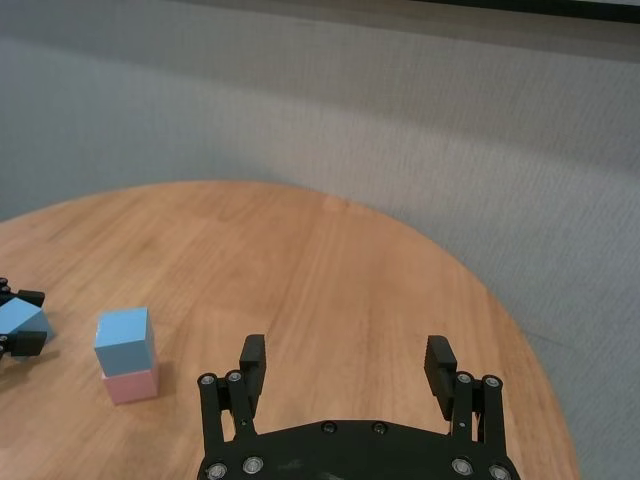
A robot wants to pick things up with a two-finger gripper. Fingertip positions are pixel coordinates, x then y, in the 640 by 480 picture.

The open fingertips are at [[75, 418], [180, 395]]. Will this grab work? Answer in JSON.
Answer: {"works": false, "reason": "misses"}

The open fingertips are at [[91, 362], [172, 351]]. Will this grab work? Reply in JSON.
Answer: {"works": true}

